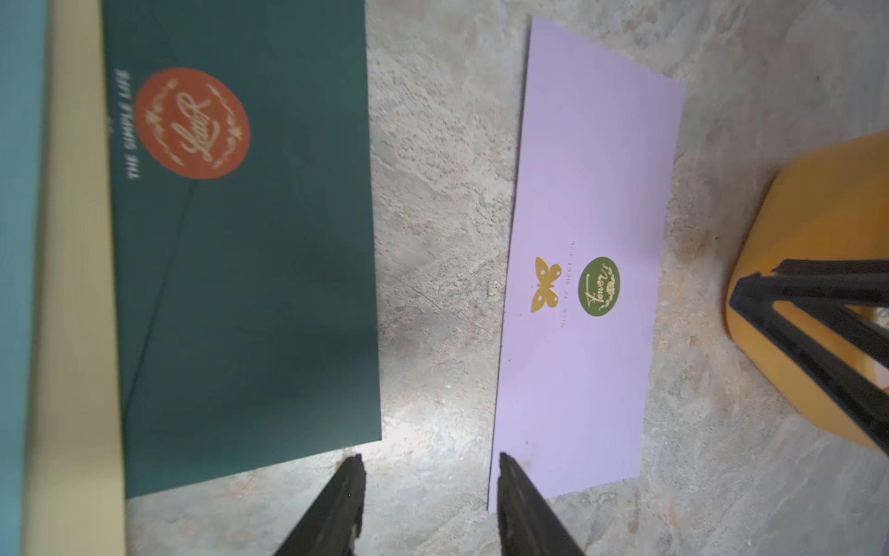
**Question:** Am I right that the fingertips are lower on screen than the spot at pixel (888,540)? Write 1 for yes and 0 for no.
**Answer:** 0

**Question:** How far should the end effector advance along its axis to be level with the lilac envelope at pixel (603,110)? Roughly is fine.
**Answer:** approximately 11cm

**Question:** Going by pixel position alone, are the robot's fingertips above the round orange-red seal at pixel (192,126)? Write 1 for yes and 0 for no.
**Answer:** 0

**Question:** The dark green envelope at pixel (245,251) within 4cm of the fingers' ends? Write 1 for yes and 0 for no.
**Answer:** 0

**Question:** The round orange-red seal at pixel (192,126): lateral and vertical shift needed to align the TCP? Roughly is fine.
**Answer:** 7cm left, then 9cm up

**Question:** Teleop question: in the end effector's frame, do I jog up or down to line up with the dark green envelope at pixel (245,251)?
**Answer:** up

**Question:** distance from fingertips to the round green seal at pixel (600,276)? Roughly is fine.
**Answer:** approximately 13cm

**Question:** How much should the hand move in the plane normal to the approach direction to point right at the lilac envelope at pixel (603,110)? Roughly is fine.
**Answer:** 8cm right, then 9cm up

